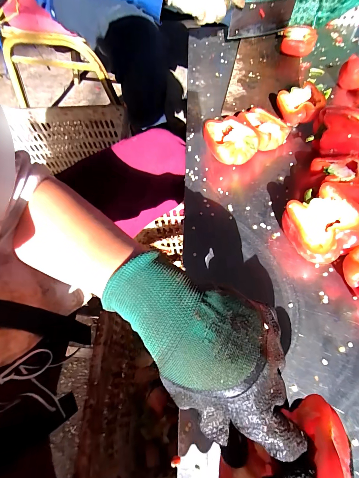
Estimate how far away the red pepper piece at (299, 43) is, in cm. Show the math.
Endpoints: (281, 41), (316, 41)
Real size: about 9.1 cm
Size in pixels = 316 - 281 = 35 px
Focal length: about 240 px
Depth = focal length * real size / size in pixels = 240 * 9.1 / 35 = 62.4 cm
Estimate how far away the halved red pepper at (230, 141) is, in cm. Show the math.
Endpoints: (203, 139), (258, 139)
Real size: about 10.2 cm
Size in pixels = 258 - 203 = 55 px
Depth = focal length * real size / size in pixels = 240 * 10.2 / 55 = 44.5 cm
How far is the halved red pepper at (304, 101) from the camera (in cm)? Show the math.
Endpoints: (279, 112), (325, 96)
Real size: about 9.7 cm
Size in pixels = sqrt((325 - 279)^2 + (112 - 96)^2) = 49 px
Depth = focal length * real size / size in pixels = 240 * 9.7 / 49 = 47.5 cm
